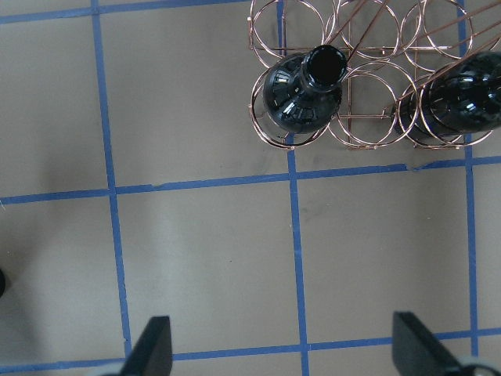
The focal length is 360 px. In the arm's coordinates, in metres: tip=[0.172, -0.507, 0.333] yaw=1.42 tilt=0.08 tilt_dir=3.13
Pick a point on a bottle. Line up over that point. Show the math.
Bottle: at (321, 74)
Where the gripper would land: (265, 228)
Offset right in the image ~ 0.032 m
Offset up in the image ~ 0.129 m
Image right, in the arm's axes = (cos(yaw), sin(yaw)) = (cos(1.42), sin(1.42)) = (0.150, 0.989)
Image up, in the arm's axes = (-sin(yaw), cos(yaw)) = (-0.989, 0.150)
Move = offset right * image right + offset up * image up = 0.032 * (0.150, 0.989) + 0.129 * (-0.989, 0.150) = (-0.123, 0.051) m
Target = tip + move = (0.172, -0.507) + (-0.123, 0.051) = (0.049, -0.456) m
Distance to move = sqrt((-0.123)**2 + 0.051**2) = 0.133 m
Already lined up (within 0.02 m)? 0.133 >= 0.02, so no
